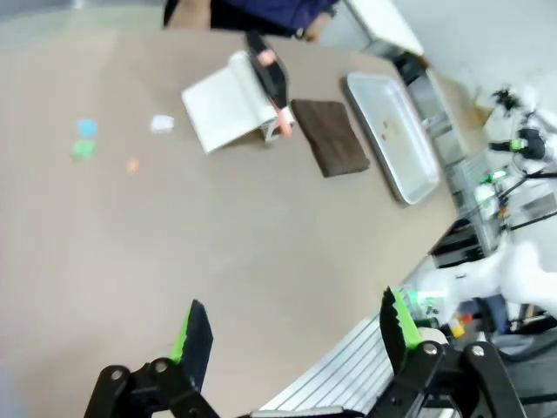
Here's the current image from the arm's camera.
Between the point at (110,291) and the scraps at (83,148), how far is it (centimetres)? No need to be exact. 17 centimetres
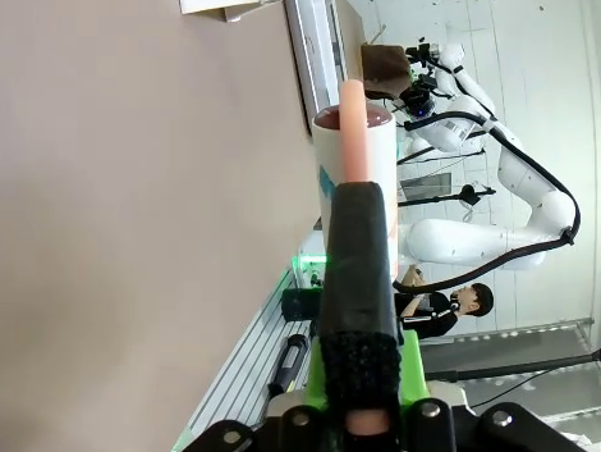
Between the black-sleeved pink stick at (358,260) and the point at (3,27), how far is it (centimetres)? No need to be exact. 25 centimetres
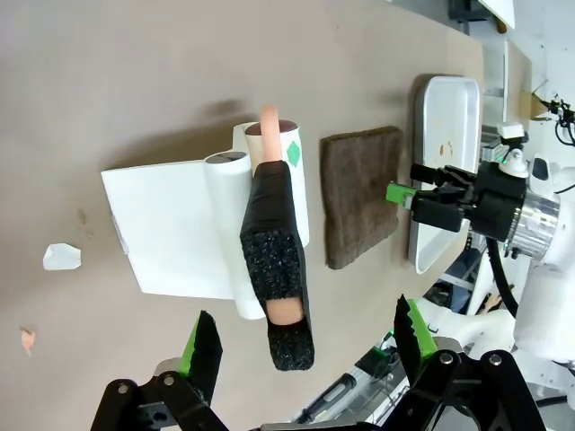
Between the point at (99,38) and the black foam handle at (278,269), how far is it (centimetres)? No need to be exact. 19 centimetres
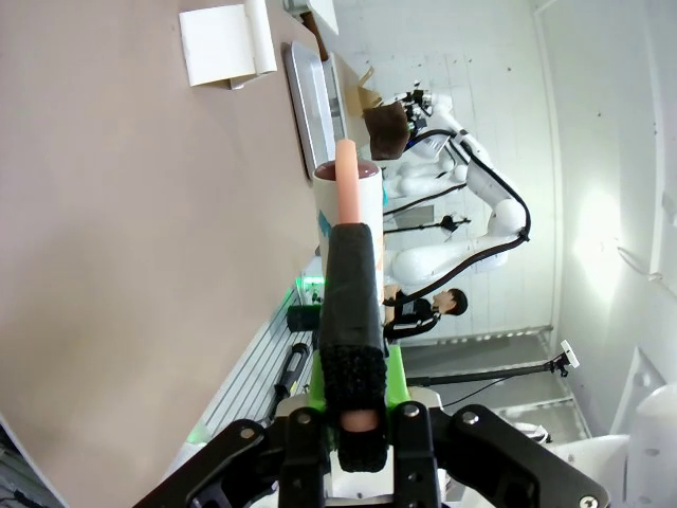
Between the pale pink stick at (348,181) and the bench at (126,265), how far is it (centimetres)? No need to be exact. 23 centimetres
